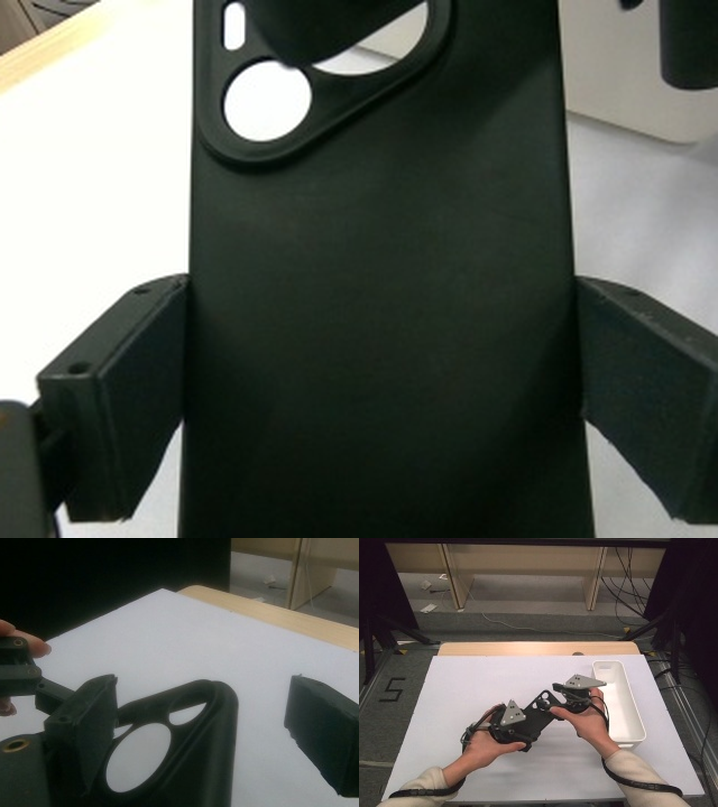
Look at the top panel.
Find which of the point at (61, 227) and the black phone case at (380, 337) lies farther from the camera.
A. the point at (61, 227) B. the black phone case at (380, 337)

A

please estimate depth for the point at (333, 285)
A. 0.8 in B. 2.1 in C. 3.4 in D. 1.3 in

C

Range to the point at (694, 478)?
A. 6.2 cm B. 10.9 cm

A

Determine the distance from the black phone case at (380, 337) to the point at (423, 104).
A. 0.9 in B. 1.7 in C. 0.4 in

B

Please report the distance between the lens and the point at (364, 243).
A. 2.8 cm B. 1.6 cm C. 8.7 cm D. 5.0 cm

C

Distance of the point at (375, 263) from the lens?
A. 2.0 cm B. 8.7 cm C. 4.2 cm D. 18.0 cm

B

